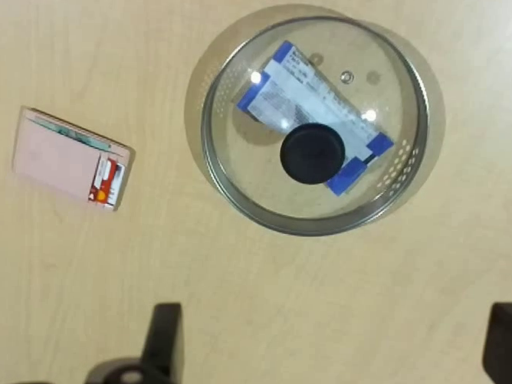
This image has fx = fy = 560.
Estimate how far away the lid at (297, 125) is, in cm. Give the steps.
True size ≈ 21.2 cm
Opposite edges: (201, 125), (427, 125)
Size in the image = 427 - 201 = 226 px
Depth = focal length × true size / size in the image = 560 × 21.2 / 226 = 52.5 cm
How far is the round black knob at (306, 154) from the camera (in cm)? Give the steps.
True size ≈ 5.3 cm
Opposite edges: (280, 154), (344, 154)
Size in the image = 344 - 280 = 64 px
Depth = focal length × true size / size in the image = 560 × 5.3 / 64 = 46.4 cm
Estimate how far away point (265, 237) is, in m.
0.605
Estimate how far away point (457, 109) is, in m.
0.514
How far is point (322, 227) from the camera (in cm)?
58.5
